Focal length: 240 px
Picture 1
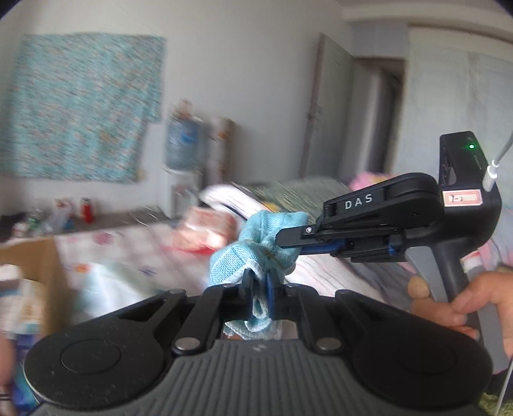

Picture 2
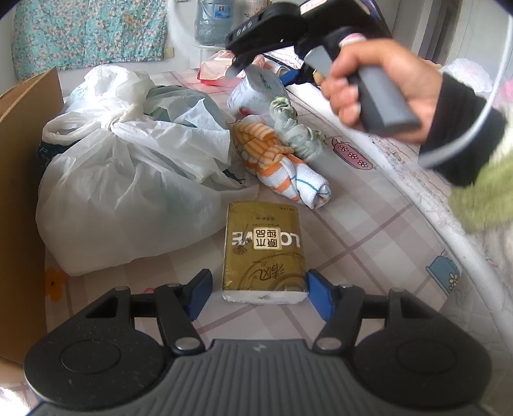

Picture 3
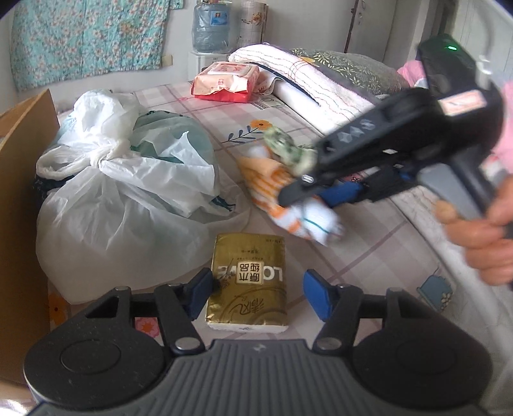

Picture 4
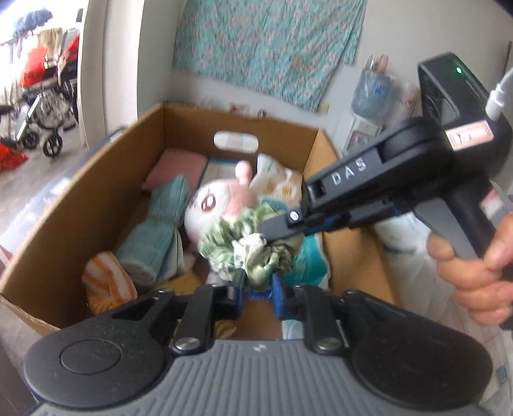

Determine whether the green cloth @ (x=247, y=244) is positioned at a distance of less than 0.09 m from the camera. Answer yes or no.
No.
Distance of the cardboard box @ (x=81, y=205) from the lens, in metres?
0.19
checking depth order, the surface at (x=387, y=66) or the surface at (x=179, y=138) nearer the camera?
surface at (x=179, y=138)
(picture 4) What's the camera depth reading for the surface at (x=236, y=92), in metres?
1.68
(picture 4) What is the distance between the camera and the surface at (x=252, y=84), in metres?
1.63
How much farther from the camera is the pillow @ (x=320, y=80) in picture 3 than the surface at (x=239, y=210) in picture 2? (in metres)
0.21
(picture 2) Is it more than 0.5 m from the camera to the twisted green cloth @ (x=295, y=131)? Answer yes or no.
No.
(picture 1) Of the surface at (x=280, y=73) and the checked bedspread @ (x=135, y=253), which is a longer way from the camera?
surface at (x=280, y=73)
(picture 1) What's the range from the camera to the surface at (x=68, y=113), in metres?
1.18
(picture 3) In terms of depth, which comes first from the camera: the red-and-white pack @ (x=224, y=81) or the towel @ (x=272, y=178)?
towel
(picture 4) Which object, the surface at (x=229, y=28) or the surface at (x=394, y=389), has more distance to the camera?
surface at (x=229, y=28)
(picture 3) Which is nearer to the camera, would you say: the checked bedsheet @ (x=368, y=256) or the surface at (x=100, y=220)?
surface at (x=100, y=220)
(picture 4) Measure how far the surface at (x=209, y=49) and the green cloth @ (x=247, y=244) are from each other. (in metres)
1.82
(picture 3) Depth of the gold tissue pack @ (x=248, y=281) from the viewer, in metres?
0.16
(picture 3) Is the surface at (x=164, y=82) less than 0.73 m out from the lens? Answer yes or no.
No.
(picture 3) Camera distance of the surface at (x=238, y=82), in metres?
0.39
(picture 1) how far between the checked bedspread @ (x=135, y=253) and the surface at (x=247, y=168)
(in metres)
1.87
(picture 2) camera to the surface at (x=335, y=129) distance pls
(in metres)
0.34
